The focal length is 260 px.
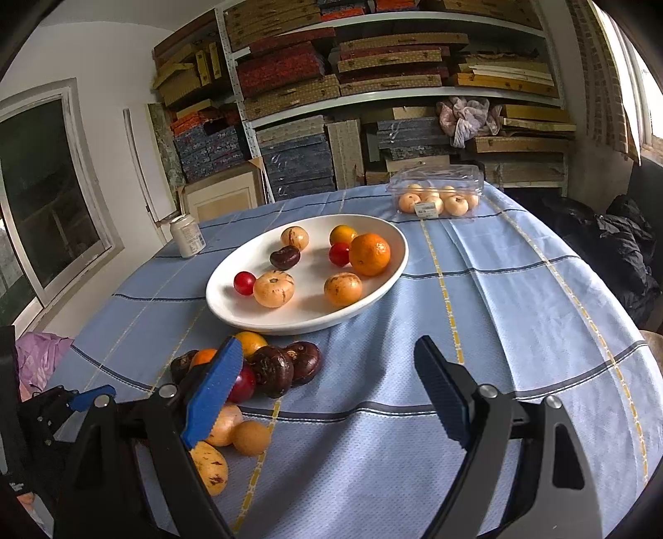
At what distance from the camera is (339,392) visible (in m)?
0.189

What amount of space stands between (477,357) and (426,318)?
0.220ft

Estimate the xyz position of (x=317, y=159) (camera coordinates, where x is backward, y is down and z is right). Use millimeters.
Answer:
(-1324, -632, -59)

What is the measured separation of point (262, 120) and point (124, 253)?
1104 mm

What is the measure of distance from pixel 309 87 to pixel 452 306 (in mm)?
1308

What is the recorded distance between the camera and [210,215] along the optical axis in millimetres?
1451

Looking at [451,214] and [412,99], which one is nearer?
[451,214]

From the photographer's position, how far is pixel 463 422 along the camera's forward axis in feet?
0.198

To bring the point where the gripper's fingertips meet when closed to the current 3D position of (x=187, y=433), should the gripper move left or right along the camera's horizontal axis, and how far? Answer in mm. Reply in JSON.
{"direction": "left", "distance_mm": 43}

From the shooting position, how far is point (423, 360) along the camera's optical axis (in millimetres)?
100

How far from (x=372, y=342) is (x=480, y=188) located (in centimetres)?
30.6

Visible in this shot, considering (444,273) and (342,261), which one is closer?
(444,273)

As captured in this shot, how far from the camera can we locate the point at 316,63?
3.015 ft

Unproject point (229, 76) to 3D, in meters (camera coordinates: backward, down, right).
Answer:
(-1.148, -1.224, -0.614)

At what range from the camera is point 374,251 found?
272 mm

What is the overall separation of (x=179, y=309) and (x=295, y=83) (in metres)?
1.265

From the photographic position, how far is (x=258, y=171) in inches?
51.73

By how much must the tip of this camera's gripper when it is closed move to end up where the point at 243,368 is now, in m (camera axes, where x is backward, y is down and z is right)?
(-0.040, 0.033, -0.062)

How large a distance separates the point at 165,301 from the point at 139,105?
5.293 ft

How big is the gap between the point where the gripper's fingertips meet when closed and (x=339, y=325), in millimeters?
124

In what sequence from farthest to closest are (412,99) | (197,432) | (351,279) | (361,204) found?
(412,99), (361,204), (351,279), (197,432)

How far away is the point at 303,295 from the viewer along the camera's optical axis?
0.298 meters

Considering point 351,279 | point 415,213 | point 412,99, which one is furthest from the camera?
point 412,99

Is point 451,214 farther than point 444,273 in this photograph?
Yes

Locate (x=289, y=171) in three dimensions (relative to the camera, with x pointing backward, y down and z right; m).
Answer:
(-1.379, -0.589, -0.222)

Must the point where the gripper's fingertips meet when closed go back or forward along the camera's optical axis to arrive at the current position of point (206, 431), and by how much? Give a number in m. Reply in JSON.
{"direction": "back", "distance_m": 0.063}

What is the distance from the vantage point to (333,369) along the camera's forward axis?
20.9 centimetres
